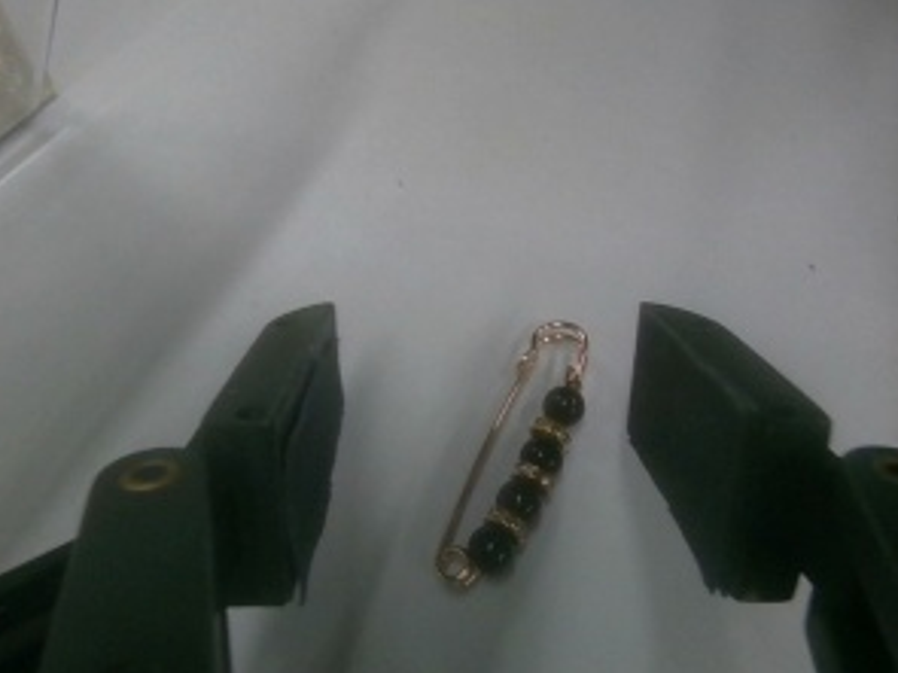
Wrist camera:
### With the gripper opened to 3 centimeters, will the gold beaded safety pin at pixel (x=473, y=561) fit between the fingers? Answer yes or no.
Yes.

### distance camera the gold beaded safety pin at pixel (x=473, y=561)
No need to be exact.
It's roughly 11 centimeters from the lens.

